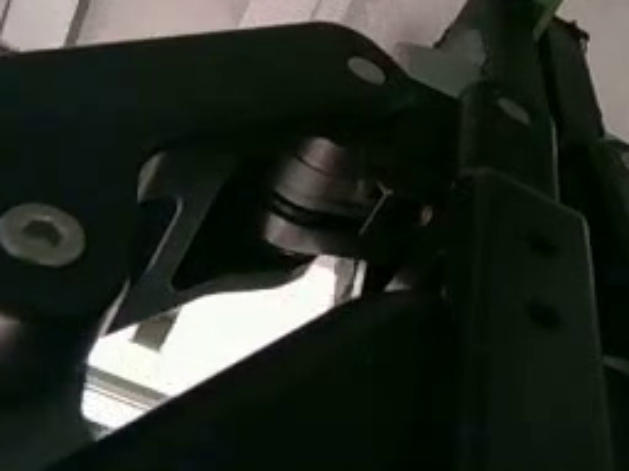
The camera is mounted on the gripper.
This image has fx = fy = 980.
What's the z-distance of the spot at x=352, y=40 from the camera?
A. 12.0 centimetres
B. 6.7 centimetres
A
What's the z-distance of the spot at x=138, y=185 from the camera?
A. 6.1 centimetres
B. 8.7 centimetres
B
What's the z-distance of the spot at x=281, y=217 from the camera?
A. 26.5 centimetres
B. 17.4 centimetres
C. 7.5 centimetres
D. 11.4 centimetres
D
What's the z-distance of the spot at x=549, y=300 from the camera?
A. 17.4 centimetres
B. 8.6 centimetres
B
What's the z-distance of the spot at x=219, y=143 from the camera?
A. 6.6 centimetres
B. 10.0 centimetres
B
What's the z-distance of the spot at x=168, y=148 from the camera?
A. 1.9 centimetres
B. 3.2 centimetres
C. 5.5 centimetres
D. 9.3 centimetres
D
